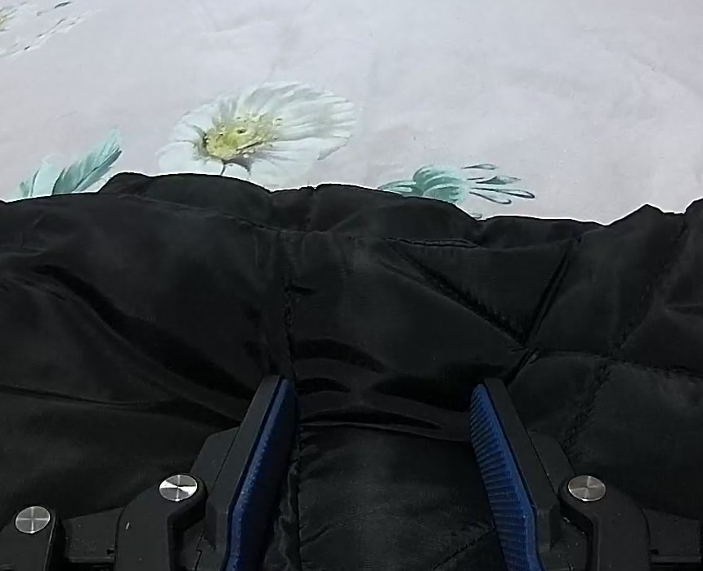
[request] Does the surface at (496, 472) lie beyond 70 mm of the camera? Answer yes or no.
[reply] Yes.
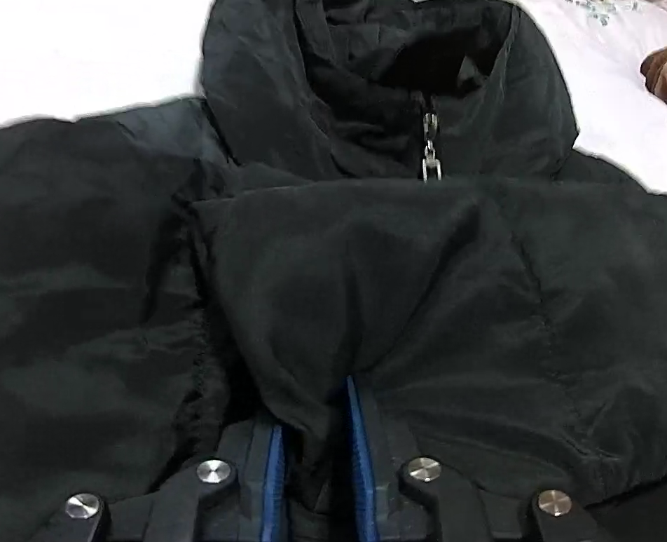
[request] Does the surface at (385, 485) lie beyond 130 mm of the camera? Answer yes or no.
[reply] No.
